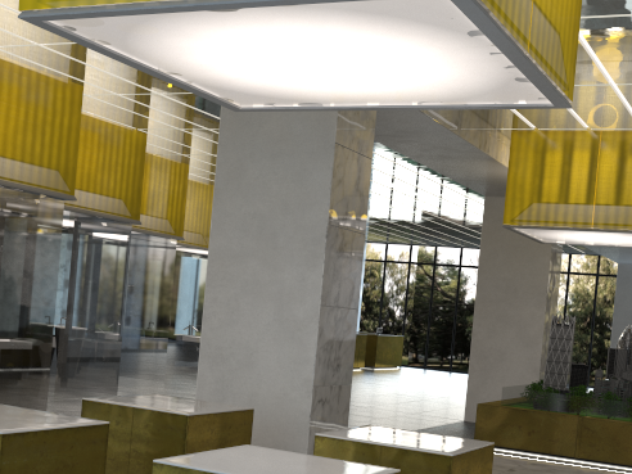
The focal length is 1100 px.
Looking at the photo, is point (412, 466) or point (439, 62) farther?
point (412, 466)

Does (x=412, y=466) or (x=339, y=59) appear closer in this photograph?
(x=339, y=59)

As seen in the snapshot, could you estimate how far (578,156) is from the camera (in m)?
20.6

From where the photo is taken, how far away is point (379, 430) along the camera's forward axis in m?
11.1

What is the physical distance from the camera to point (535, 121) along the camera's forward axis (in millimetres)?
20006

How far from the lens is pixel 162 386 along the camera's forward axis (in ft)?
91.3

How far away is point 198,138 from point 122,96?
4536 millimetres

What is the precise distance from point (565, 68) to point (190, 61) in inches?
116

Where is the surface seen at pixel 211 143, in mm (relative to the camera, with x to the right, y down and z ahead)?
(-2419, -2140, 25247)

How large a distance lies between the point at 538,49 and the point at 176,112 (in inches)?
548

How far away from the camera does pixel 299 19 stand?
23.8 feet

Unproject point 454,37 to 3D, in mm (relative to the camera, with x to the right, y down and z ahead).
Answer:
(874, -1289, 7520)

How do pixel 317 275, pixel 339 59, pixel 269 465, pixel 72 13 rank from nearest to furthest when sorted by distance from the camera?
pixel 72 13 → pixel 269 465 → pixel 339 59 → pixel 317 275

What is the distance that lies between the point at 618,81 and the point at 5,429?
11.3 meters

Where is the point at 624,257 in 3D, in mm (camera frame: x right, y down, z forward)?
(11430, 866, 43903)

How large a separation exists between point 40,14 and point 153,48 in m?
1.09

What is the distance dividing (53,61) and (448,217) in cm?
2346

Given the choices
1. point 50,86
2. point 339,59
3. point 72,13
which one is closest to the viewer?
point 72,13

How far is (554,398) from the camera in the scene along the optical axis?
20966 mm

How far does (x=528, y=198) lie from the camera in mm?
20810

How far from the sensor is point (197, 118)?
22.0 metres

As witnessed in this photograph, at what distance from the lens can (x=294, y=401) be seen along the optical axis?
13.6 meters
